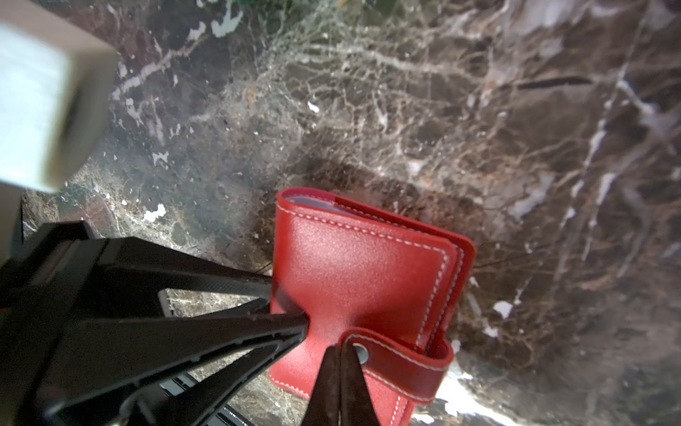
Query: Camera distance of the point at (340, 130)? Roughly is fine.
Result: 10 centimeters.
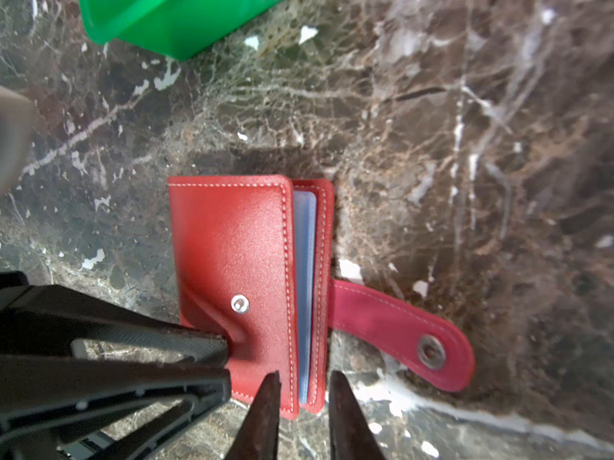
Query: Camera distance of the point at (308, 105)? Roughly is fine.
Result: 12 centimeters.
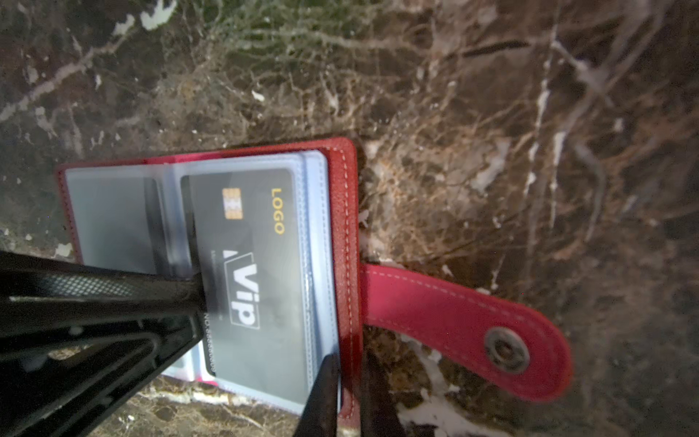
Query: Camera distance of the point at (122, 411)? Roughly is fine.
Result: 15 centimeters.
